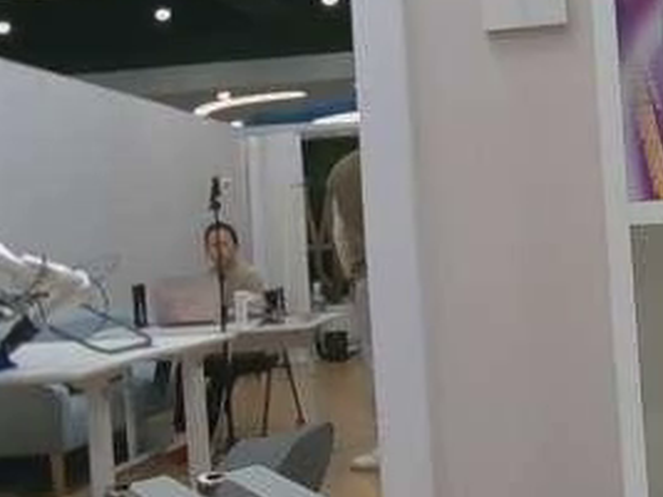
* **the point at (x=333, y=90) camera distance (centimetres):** 574
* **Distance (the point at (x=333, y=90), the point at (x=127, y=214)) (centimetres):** 152
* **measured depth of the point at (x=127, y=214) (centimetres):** 596
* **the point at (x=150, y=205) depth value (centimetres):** 617
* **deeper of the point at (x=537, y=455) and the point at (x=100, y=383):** point at (x=100, y=383)
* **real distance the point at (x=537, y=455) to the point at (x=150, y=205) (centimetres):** 540
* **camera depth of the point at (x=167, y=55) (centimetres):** 636
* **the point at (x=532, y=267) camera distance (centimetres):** 96
